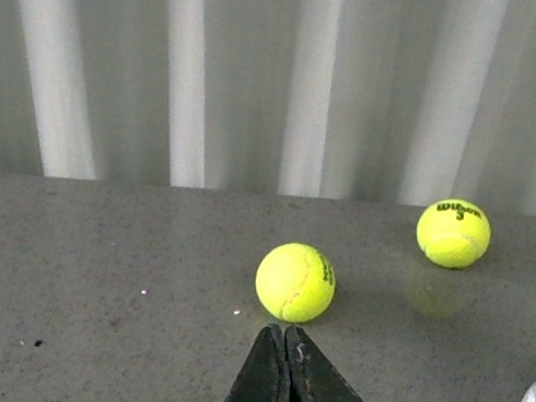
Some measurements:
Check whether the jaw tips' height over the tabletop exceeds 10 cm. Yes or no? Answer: yes
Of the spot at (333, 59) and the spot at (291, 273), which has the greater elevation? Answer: the spot at (333, 59)
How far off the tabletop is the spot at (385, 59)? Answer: approximately 16.9 cm
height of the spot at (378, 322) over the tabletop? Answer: approximately 0.0 cm
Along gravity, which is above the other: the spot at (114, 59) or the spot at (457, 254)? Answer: the spot at (114, 59)
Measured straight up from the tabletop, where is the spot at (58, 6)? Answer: approximately 20.5 cm
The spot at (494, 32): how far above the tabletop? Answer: approximately 20.9 cm
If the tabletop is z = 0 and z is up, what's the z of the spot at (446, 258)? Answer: approximately 1.7 cm
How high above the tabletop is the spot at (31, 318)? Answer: approximately 0.0 cm
